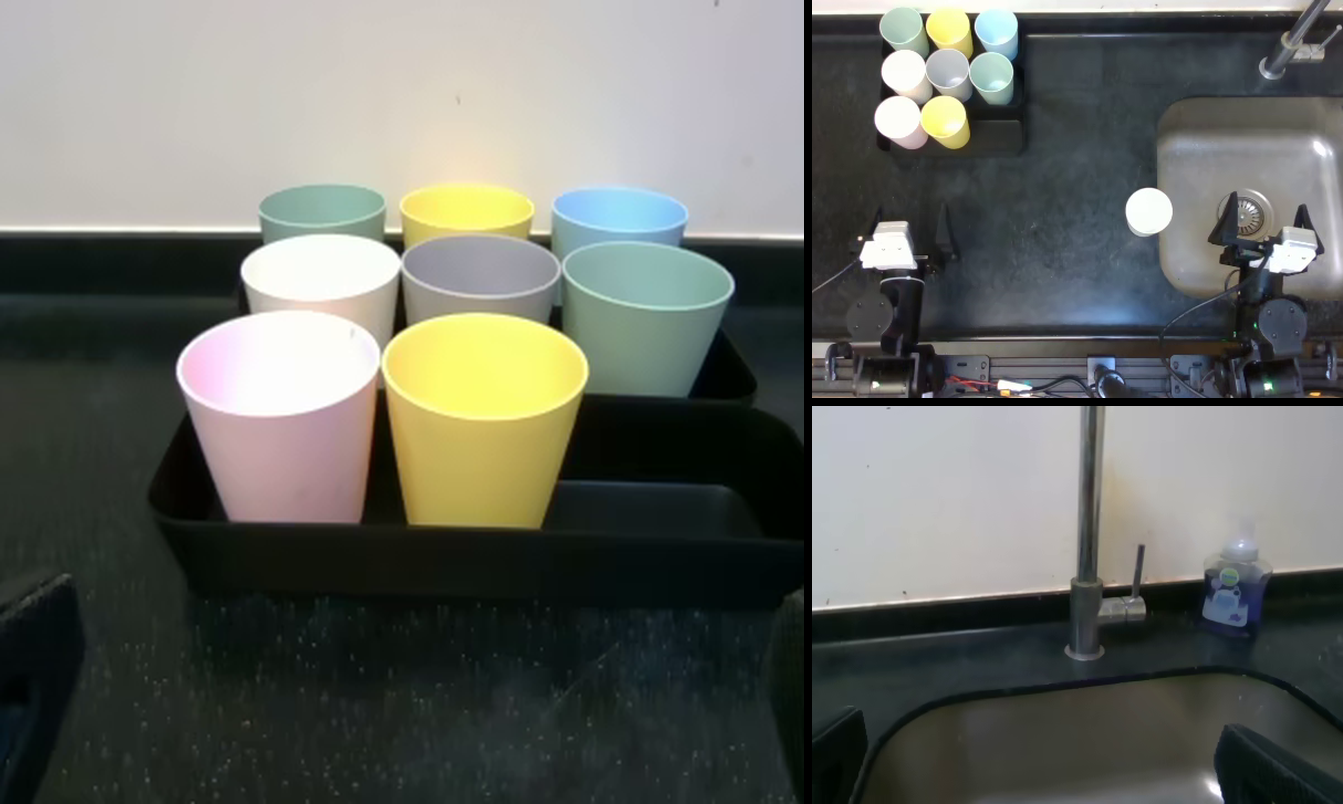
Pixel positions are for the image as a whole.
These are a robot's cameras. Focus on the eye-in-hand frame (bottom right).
The tap @ (x=1087, y=528) sits 11.7 inches from the gripper's fingertips.
